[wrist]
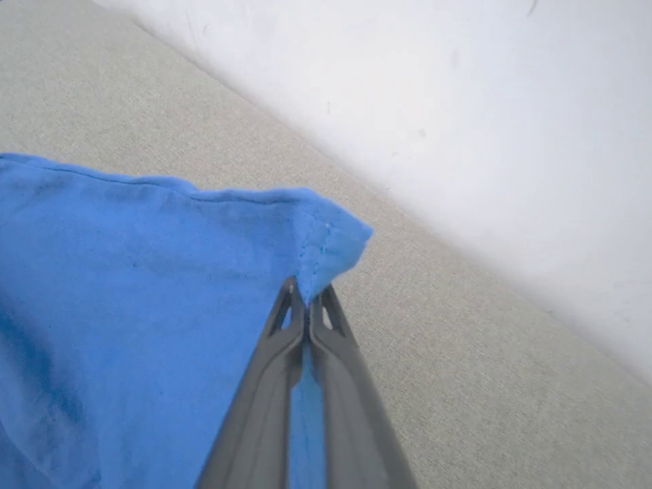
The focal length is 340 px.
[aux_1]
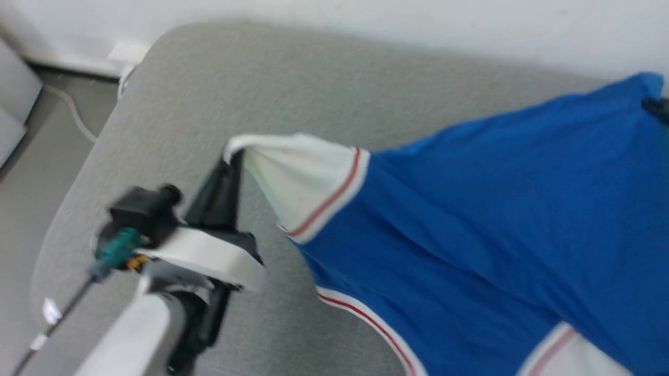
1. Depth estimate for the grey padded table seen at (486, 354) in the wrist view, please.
31.2 centimeters
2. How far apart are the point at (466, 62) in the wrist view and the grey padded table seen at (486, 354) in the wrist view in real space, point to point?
26.9 centimeters
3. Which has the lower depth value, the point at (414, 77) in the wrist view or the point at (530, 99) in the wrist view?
The point at (530, 99) in the wrist view
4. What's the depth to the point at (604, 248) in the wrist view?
34.4 centimeters
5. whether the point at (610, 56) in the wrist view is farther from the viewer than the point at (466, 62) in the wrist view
No
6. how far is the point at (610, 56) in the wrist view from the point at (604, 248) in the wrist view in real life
18.4 centimeters
